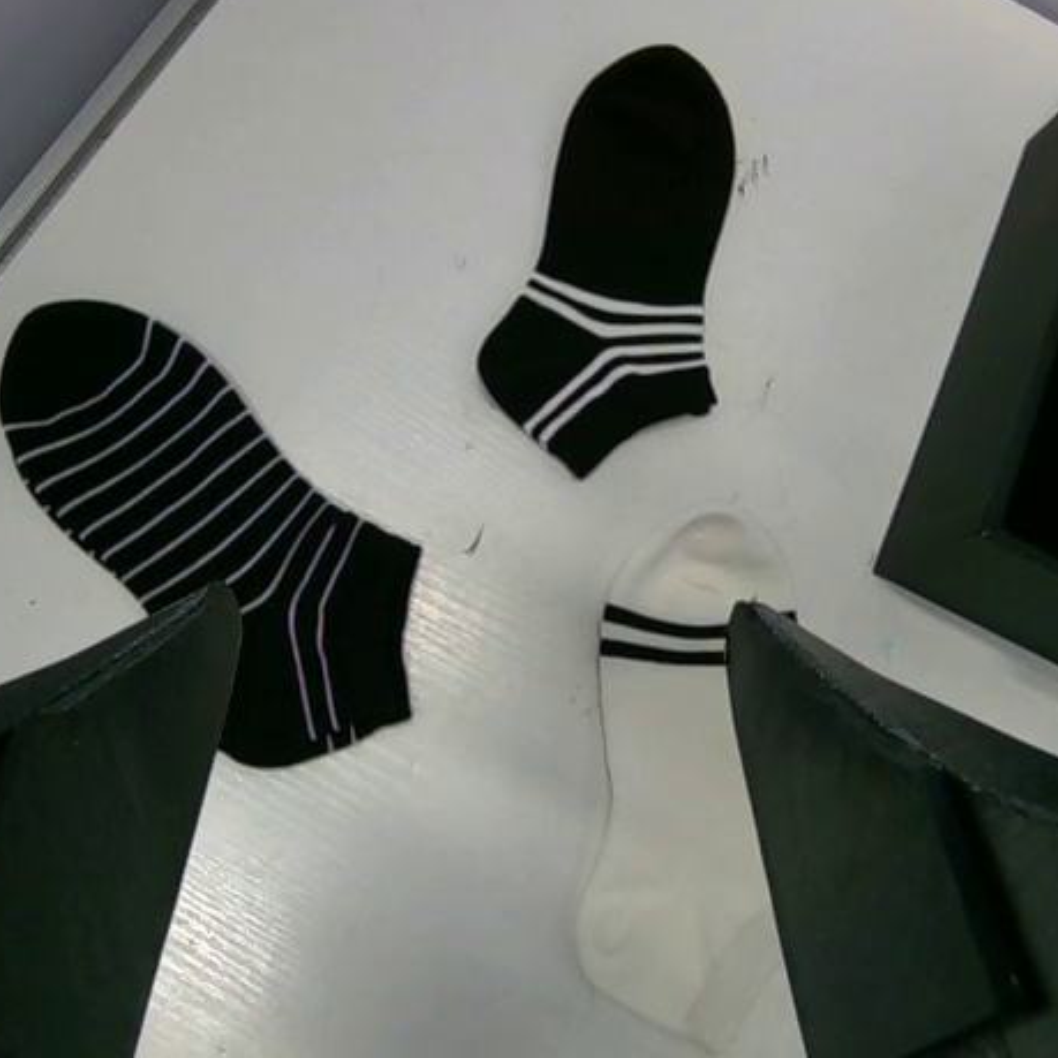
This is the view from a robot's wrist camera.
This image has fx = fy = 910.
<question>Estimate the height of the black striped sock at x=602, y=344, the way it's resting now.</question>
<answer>about 0.6 inches</answer>
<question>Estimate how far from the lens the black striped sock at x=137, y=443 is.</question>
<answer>about 13.6 inches</answer>
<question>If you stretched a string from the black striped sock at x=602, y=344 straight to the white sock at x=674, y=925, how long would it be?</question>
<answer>about 9.0 inches</answer>
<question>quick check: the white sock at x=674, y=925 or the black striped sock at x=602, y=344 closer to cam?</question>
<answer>the white sock</answer>
